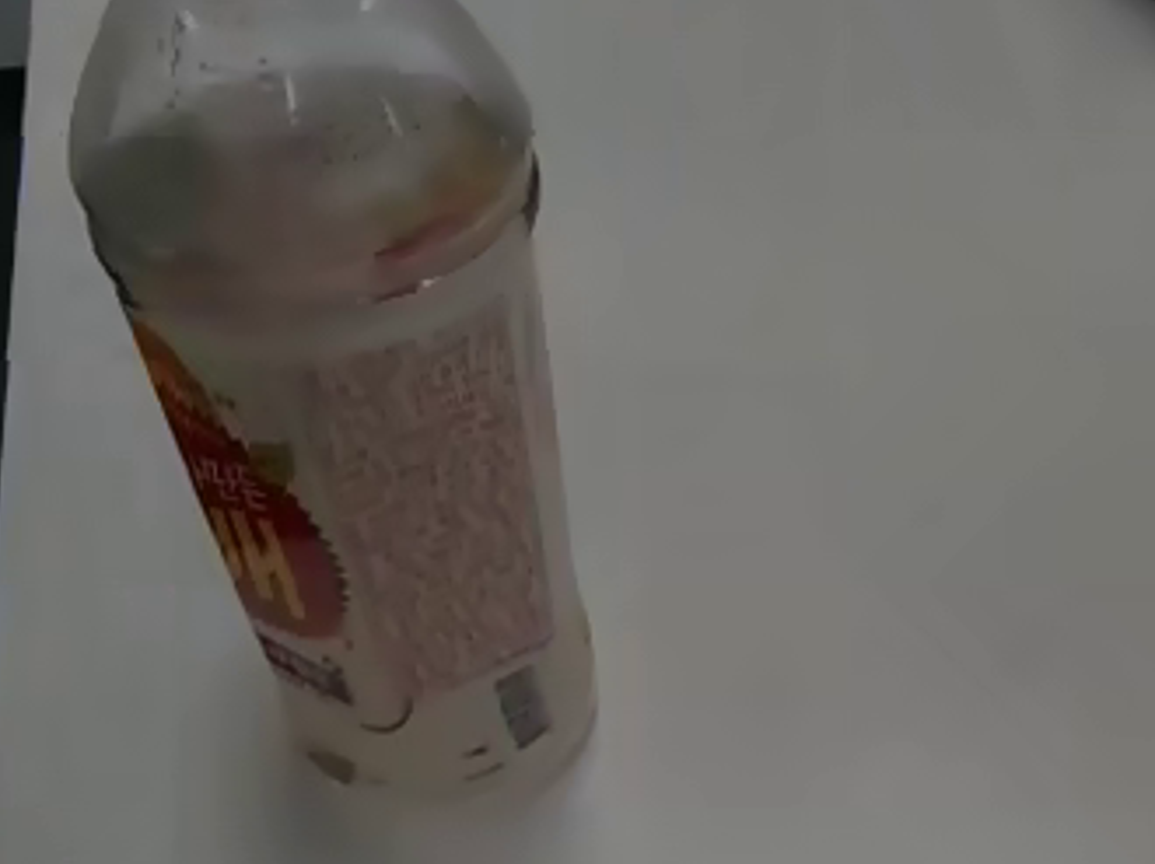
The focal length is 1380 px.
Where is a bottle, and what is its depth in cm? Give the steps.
Position in the image: (316, 215)
Edge pixels: (126, 306), (528, 143)
Size in the image = √((528 − 126)² + (306 − 143)²) = 434 px
Actual size ≈ 6.3 cm
Distance from the camera = focal length × actual size ÷ size in the image = 1380 × 6.3 ÷ 434 = 20.0 cm
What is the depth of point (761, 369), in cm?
39.5
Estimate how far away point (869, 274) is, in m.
0.428
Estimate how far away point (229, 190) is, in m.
0.180
